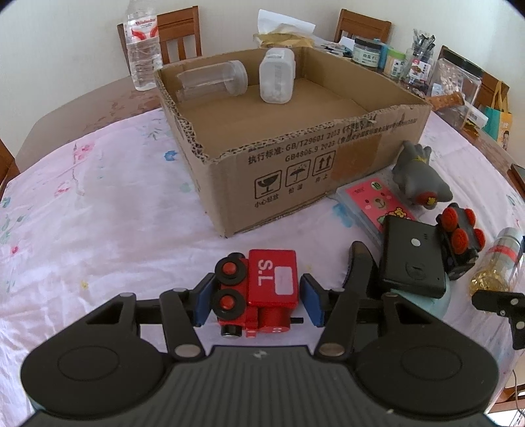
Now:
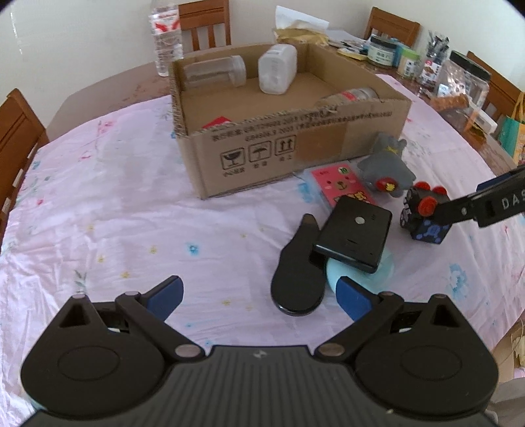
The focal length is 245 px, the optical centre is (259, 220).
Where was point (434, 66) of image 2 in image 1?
[421, 64]
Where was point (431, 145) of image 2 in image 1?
[440, 147]
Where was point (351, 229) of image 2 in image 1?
[412, 254]
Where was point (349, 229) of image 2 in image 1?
[409, 254]
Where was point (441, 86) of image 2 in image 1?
[435, 85]
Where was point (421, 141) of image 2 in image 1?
[430, 144]
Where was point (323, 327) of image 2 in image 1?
hidden
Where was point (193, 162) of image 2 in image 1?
[221, 193]
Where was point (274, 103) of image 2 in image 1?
[281, 114]
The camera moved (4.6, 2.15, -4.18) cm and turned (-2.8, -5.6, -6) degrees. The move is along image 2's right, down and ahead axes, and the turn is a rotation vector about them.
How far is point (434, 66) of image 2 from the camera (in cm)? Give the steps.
In image 1: (421, 64)
Lens distortion: too large to triangulate
Depth: about 37.9 cm
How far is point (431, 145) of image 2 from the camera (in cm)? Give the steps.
In image 1: (440, 147)
Lens distortion: too large to triangulate
Depth: about 28.8 cm
